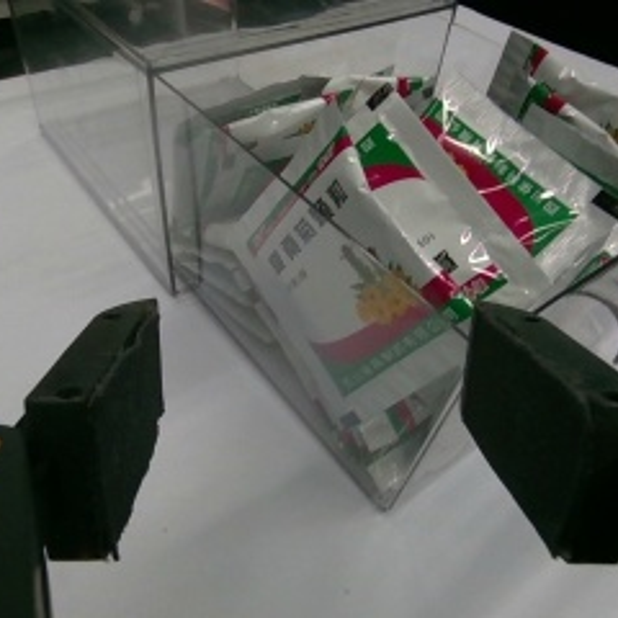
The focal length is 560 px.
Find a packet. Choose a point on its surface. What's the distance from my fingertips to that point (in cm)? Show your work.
Where the fingertips would meet: at (307, 346), depth: about 11.4 cm
Packet: at (534, 186), depth: about 17.5 cm
Ahead = object depth - fingertip depth = 17.5 - 11.4 = 6.1 cm
Right of the fingertips: about 7.7 cm
Down from the fingertips: about -4.6 cm
Total distance = sqrt(ahead^2 + right^2 + down^2) = sqrt(6.1^2 + 7.7^2 + (-4.6)^2) = 10.8 cm
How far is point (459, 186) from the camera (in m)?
0.170
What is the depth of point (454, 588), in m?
0.182
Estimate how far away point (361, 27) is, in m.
0.228
